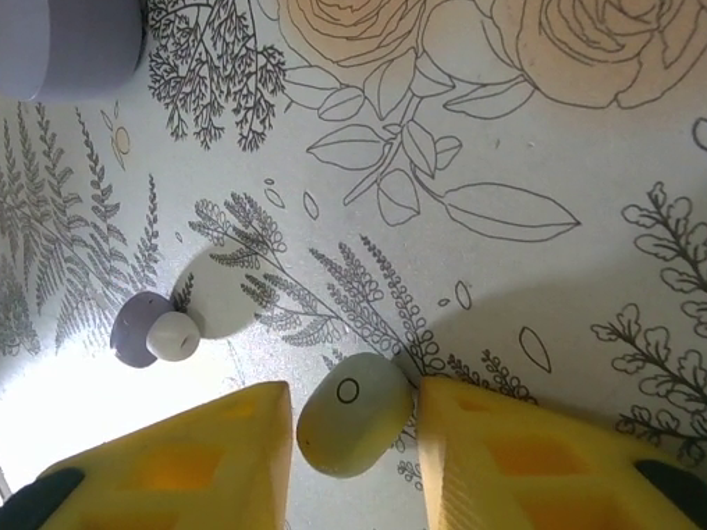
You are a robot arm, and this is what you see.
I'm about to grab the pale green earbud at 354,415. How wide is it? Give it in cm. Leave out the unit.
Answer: 2.1
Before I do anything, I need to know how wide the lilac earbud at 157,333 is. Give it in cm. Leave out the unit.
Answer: 2.0
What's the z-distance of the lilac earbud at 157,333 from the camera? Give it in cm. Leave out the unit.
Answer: 13.1
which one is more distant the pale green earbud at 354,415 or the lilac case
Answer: lilac case
